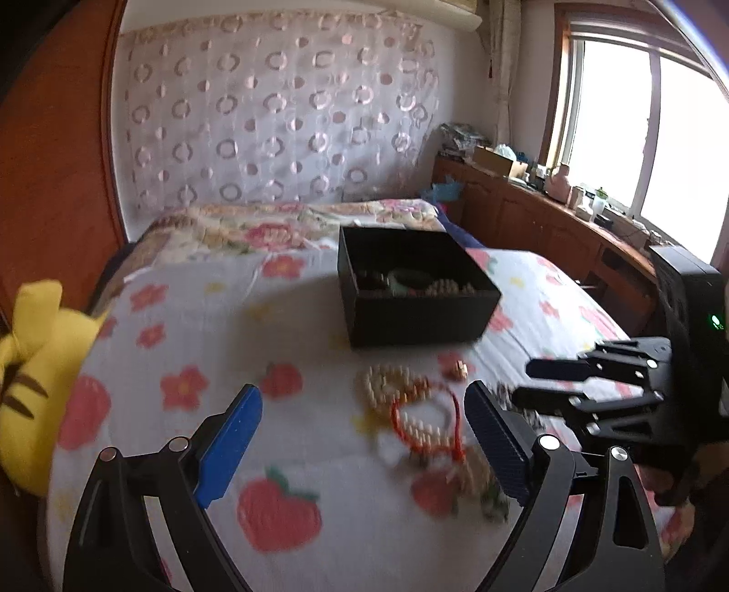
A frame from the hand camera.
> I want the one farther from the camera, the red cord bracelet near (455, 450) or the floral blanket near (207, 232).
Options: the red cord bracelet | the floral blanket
the floral blanket
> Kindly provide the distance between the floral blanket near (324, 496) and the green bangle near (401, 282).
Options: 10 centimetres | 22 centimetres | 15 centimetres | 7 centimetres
22 centimetres
